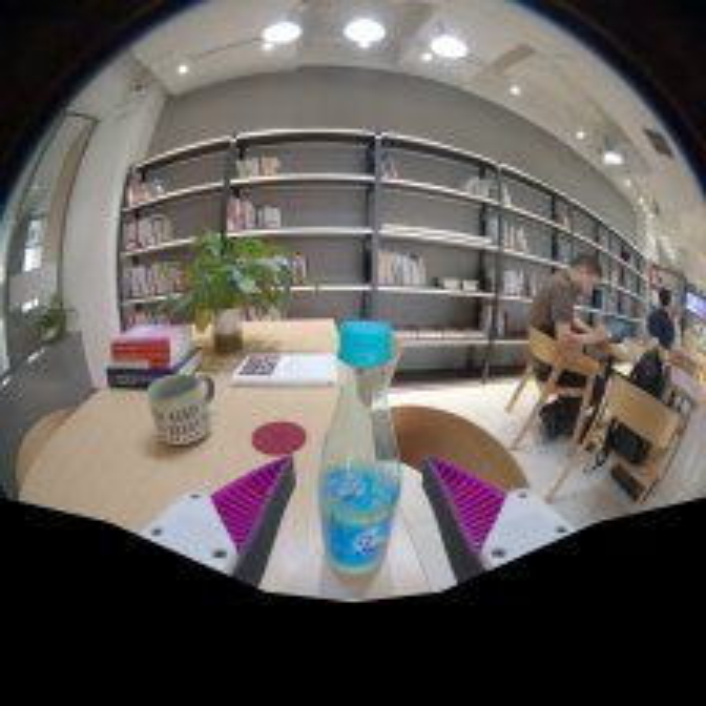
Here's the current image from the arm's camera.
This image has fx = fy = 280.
How far is pixel 543,389 from where the picture was taken?
=> 1.28m
How far is pixel 543,351 from where the picture was taken?
=> 1.28m
How far is pixel 282,455 from where the picture was taken?
=> 0.37m
How far is pixel 260,332 from where the picture was taken?
=> 1.01m
